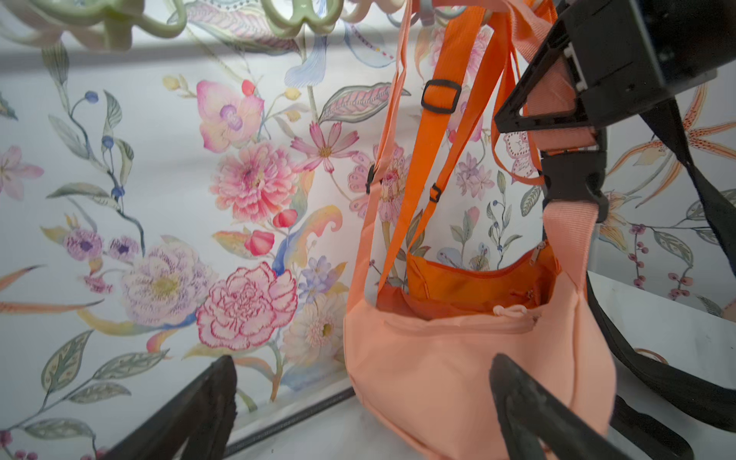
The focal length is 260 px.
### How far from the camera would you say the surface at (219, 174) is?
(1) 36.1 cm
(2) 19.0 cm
1

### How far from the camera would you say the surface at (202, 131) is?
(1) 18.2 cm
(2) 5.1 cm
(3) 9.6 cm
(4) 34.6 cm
4

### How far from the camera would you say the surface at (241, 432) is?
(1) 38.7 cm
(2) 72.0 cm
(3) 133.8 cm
1

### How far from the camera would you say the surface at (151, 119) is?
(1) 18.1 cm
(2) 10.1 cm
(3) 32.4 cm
3

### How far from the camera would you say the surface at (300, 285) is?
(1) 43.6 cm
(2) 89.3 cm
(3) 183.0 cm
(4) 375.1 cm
1

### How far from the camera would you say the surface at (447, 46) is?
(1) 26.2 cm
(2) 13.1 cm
1

